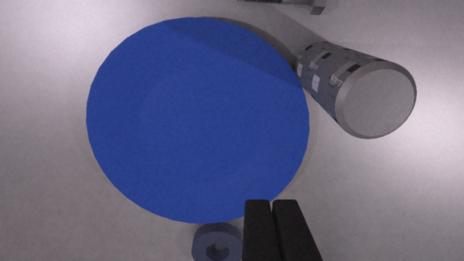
how far is the can in front of gripper along the direction its pointing
Answer: 3.9 inches
Which side of the fingers is the roll of tape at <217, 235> on, and how far over?
Answer: left: 1.2 inches
What advance is still needed to bring the fingertips level with the roll of tape?
Answer: 8.1 inches
How far is the surface at <449, 199> from my fingertips?
Answer: 15.6 inches
how far to strafe and how far to raise or lower to aim at the can
Answer: right: 2.6 inches, then up: 0.6 inches
Determine whether the gripper is lined up with the plate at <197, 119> to a tolerance of 2 inches. (Y/N)
Answer: N
